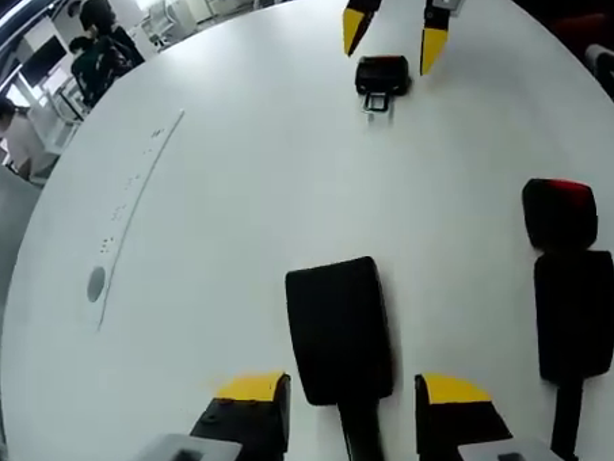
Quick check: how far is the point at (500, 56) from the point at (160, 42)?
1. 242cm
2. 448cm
2.
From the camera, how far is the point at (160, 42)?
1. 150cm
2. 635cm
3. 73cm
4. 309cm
4.
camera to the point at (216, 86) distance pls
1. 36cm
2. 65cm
1.
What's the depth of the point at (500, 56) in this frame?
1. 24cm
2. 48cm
1.
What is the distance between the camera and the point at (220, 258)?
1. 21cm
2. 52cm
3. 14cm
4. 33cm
1.
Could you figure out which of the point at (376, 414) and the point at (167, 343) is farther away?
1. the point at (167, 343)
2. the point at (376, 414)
1.
